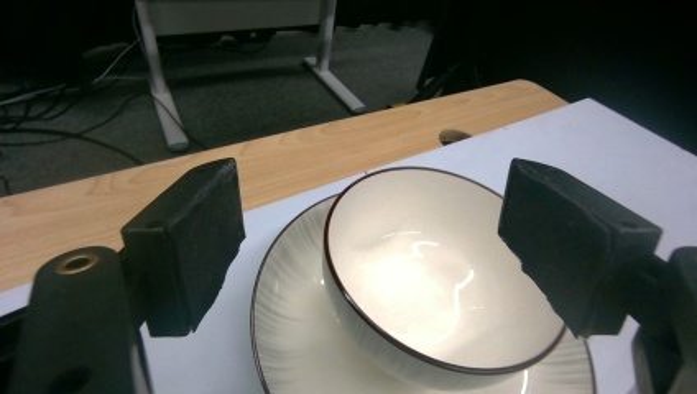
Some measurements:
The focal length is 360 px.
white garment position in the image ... no white garment in view
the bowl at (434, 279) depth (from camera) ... 22.9 centimeters
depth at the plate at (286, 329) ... 18.8 centimeters
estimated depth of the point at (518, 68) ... 106.4 centimeters
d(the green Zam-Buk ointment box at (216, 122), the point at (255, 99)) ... green Zam-Buk ointment box not found
